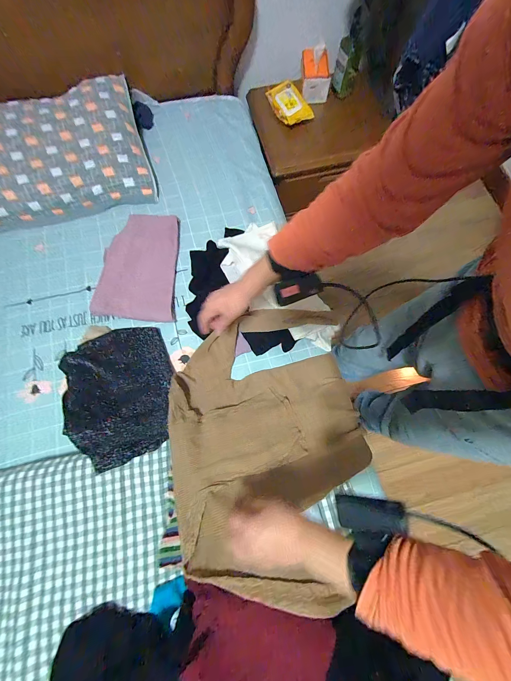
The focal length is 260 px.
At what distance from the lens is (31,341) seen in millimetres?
648

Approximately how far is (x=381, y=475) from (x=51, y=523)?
3.363 feet

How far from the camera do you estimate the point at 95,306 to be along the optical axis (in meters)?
0.663

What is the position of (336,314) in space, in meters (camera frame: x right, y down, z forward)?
(0.183, -0.058, 0.590)

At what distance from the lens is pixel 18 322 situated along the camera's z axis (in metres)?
0.662

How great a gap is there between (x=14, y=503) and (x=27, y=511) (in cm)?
2.7

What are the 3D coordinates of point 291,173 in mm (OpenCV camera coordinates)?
(120, -563, 877)

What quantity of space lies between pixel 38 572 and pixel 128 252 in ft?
2.260

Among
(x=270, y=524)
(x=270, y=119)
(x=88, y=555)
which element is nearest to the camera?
(x=270, y=524)

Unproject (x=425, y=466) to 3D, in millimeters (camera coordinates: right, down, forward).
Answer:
(651, 483, 1000)

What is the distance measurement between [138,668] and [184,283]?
2.356ft

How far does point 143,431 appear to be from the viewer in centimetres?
51.8

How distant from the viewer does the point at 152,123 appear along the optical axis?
0.861 meters

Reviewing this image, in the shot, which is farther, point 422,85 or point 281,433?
point 422,85

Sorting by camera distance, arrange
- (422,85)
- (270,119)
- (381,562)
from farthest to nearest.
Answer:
(270,119), (422,85), (381,562)

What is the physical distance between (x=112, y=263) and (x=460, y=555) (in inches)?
32.60

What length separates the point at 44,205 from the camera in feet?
2.418

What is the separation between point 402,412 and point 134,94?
1.265 metres

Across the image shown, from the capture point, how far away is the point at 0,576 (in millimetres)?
461

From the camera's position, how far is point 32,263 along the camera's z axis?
729 mm

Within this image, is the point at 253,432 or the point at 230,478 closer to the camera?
the point at 230,478

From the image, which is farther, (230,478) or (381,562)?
(230,478)

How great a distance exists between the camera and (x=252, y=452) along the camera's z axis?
1.651 ft
